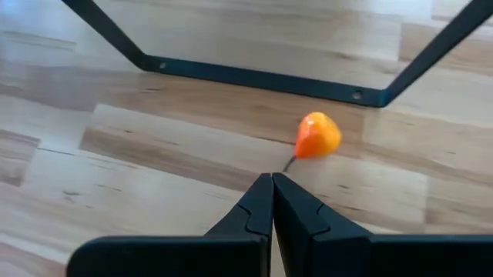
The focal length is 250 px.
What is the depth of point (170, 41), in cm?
23.4
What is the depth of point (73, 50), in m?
0.245
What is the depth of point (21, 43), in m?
0.255
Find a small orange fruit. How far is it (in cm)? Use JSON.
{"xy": [316, 134], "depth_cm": 17.0}
